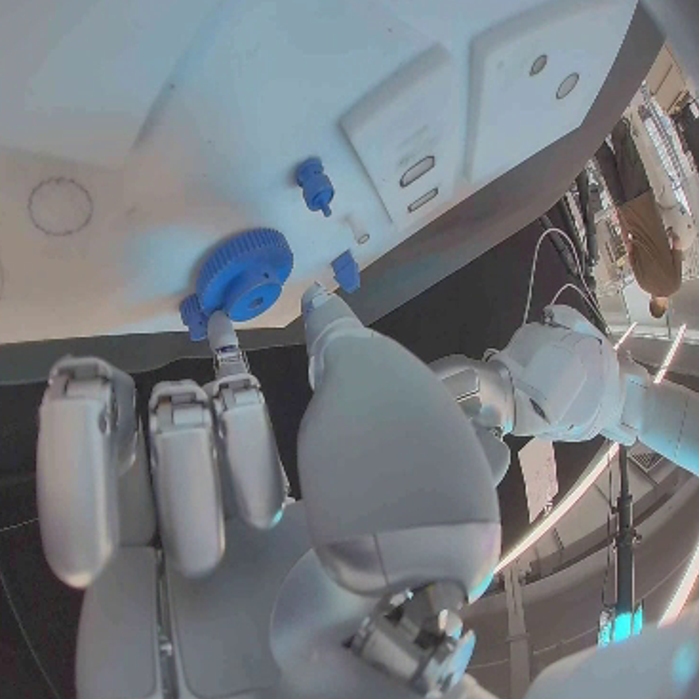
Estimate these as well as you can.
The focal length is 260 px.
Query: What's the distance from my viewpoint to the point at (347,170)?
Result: 12.4 centimeters.
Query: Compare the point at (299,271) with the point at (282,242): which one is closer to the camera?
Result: The point at (282,242).
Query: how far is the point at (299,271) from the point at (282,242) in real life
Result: 6.6 centimeters.
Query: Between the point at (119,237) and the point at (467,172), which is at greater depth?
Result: The point at (467,172).
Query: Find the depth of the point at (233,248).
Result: 11.9 centimeters.
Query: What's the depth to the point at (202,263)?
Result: 12.4 centimeters.
